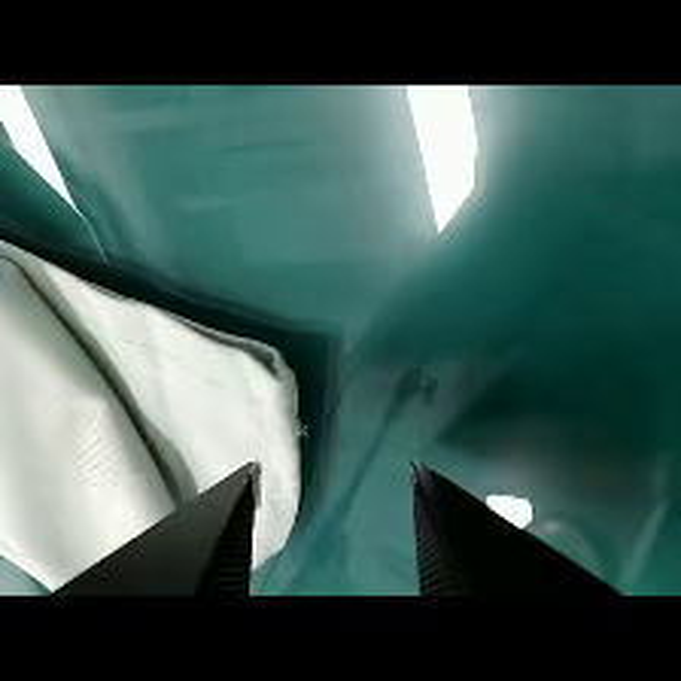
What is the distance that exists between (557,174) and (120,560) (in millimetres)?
110

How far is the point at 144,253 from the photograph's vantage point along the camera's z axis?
0.206 m

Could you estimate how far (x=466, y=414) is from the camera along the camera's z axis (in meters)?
0.184

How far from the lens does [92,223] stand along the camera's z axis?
209 mm

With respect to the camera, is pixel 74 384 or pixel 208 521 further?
pixel 74 384

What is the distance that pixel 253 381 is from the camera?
204 mm

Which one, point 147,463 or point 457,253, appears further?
point 147,463

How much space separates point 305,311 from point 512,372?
0.185 ft

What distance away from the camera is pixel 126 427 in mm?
234

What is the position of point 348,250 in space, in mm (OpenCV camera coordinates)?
(13, -32, 173)

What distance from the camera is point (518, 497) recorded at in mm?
191

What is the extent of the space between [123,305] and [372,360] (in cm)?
7.9

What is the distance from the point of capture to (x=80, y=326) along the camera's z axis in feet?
0.751

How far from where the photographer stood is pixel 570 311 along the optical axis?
0.507 feet

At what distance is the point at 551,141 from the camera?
137mm

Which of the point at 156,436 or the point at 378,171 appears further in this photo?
the point at 156,436

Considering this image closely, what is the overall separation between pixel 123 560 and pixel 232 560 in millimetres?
34

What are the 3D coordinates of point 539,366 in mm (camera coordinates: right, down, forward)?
(58, -3, 166)

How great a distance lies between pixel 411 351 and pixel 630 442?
5.6cm

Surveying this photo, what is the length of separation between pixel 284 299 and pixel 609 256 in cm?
8.3

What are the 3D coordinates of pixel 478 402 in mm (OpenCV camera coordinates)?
(47, 6, 180)
